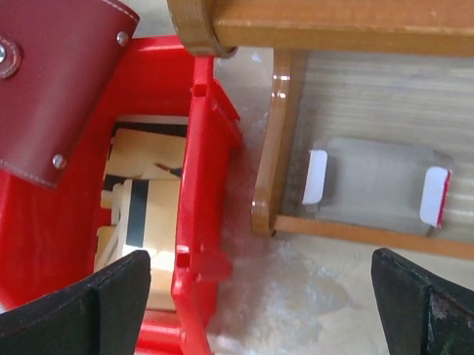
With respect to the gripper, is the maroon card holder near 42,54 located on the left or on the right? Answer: Left.
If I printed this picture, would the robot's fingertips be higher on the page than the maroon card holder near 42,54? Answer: No.
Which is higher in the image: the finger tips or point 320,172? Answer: Point 320,172.
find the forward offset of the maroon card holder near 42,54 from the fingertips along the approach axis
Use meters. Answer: 0.108 meters.
